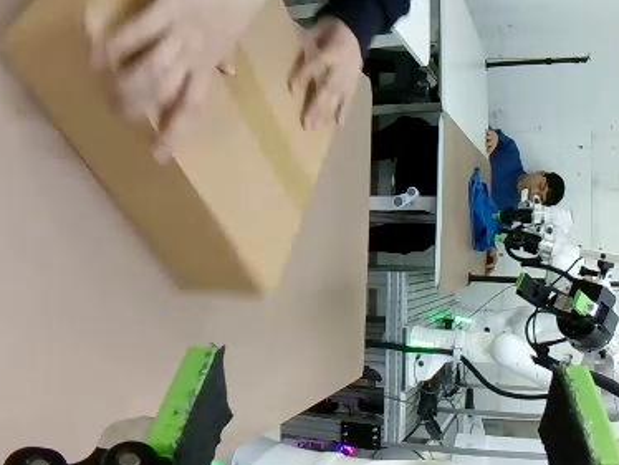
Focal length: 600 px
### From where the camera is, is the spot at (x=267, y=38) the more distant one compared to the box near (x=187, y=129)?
yes

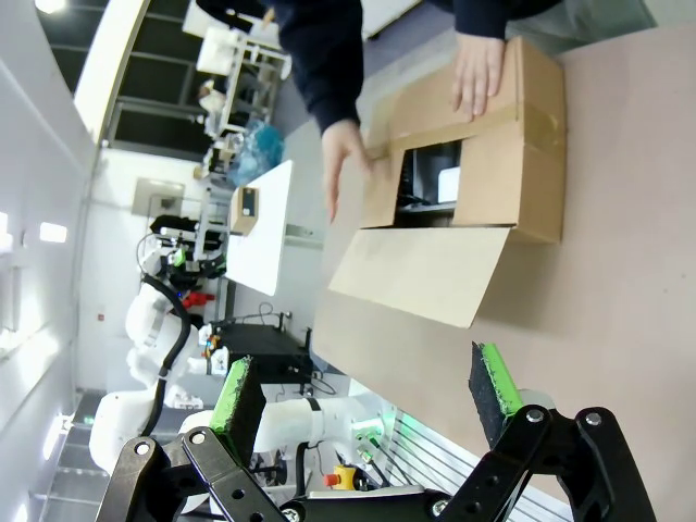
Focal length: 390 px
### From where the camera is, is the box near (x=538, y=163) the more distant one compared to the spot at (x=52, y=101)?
no

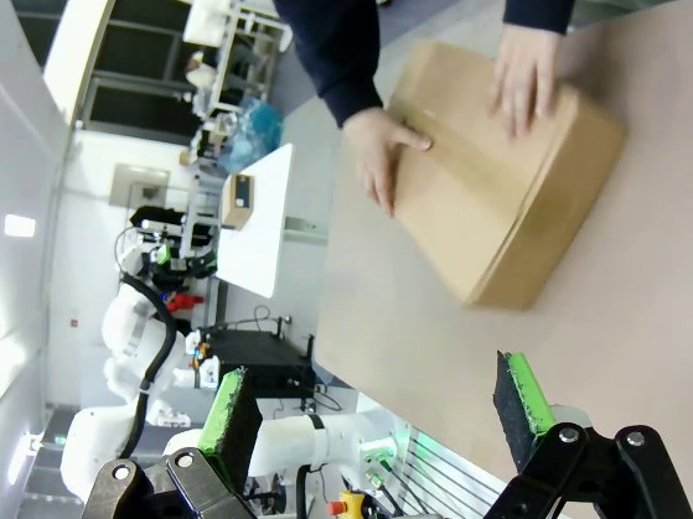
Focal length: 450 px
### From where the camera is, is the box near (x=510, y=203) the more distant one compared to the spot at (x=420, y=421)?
no

